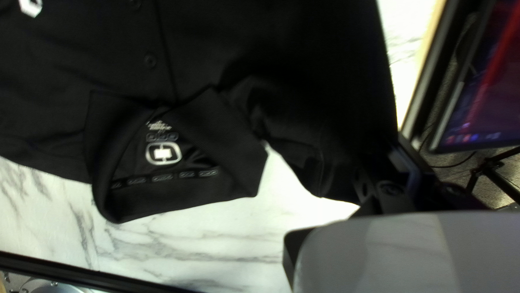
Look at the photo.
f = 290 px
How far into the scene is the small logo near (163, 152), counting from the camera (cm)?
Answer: Depth: 30.0 centimetres.
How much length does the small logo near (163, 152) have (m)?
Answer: It comes to about 0.038 metres.
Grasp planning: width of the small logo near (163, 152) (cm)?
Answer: 2.5 centimetres, roughly.
